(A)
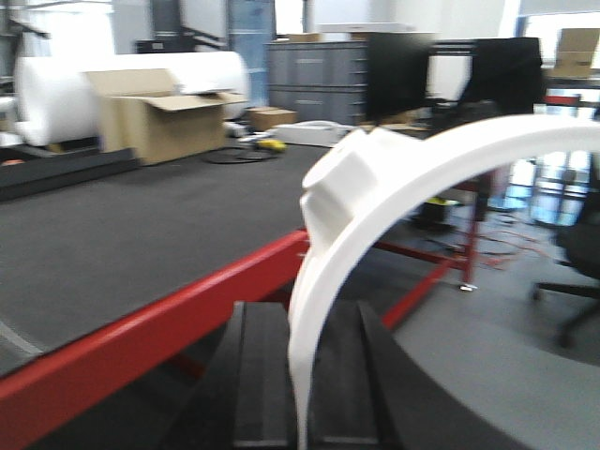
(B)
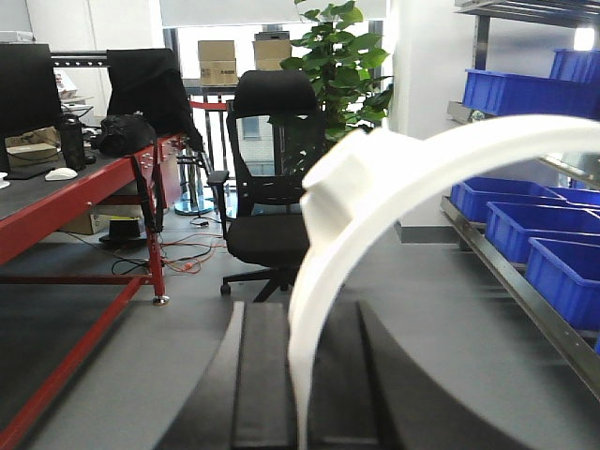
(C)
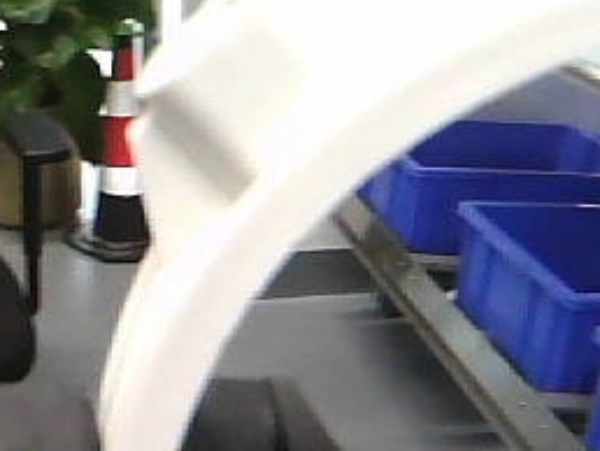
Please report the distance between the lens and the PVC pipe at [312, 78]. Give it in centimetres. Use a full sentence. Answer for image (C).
The distance from the camera to the PVC pipe at [312, 78] is 8.7 cm.
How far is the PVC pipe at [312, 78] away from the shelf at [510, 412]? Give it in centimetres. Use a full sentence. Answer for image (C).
The estimated distance from the shelf at [510, 412] to the PVC pipe at [312, 78] is 159.7 cm.
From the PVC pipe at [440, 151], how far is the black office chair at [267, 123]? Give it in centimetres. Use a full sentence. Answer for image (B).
Measured in 3D, the distance from the PVC pipe at [440, 151] to the black office chair at [267, 123] is 221.4 cm.
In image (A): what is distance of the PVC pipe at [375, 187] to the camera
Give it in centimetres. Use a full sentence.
The PVC pipe at [375, 187] is at a depth of 9.8 cm.
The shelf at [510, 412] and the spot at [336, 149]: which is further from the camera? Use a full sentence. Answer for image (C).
Of the shelf at [510, 412] and the spot at [336, 149], the more distant from the viewpoint is the shelf at [510, 412].
